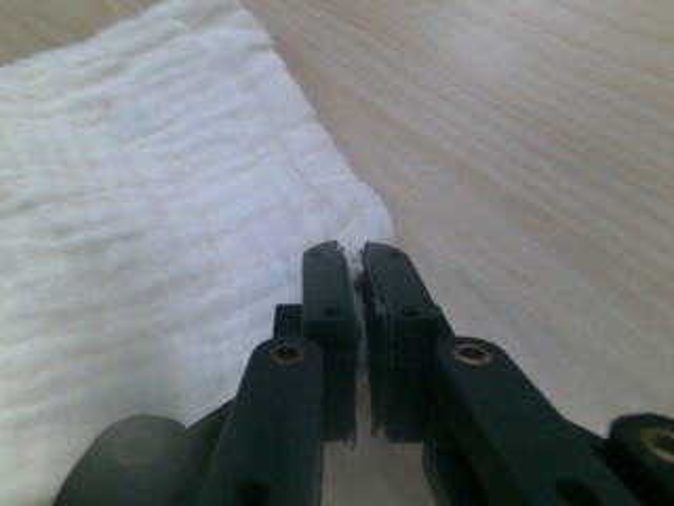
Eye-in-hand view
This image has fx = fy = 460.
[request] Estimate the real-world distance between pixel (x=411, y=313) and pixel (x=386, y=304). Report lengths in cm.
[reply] 0.4 cm.
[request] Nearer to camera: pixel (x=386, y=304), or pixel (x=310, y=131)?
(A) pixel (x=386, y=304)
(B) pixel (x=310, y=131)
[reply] (A)
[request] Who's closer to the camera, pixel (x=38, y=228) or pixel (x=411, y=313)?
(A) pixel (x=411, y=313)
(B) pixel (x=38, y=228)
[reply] (A)
